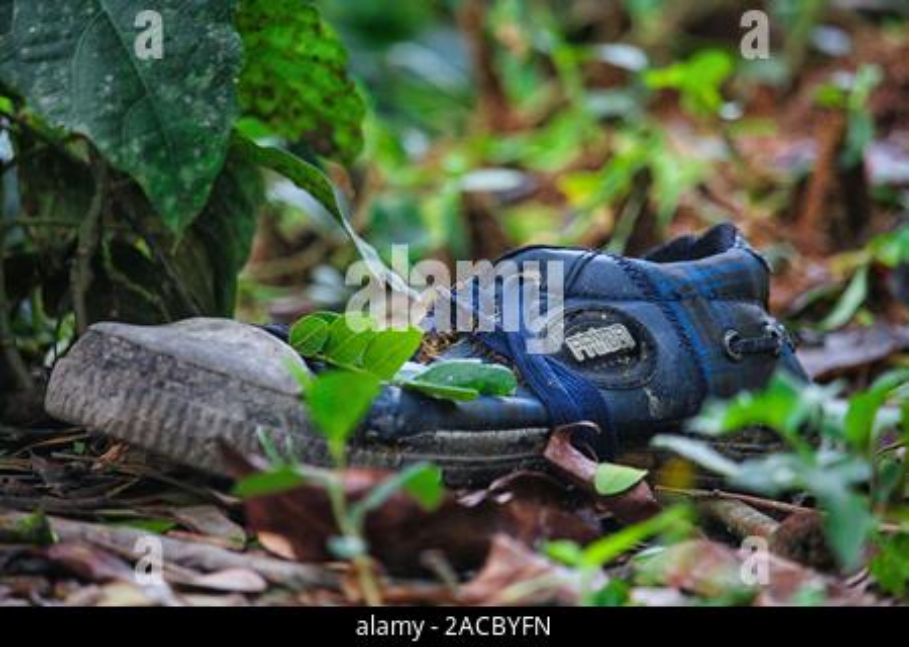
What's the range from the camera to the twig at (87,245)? 0.798 meters.
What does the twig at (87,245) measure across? 0.007 meters.
